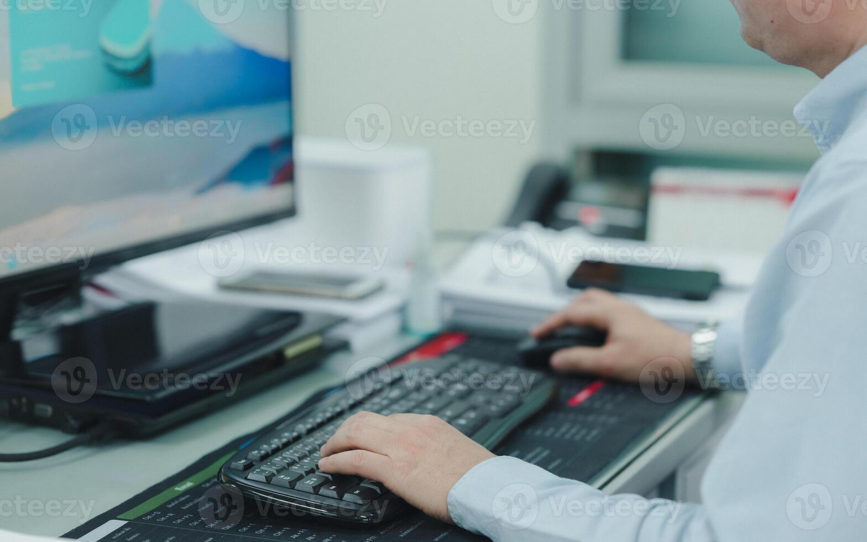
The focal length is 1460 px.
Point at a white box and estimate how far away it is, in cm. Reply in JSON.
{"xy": [363, 195], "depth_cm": 179.8}
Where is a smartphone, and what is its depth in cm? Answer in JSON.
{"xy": [306, 285], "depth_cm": 164.3}
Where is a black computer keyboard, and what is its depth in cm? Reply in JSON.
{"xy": [383, 393], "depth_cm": 135.1}
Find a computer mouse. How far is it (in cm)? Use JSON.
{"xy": [558, 343], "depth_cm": 150.4}
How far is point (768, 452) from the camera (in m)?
1.06
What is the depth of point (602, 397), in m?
1.44
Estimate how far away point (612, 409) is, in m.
1.40
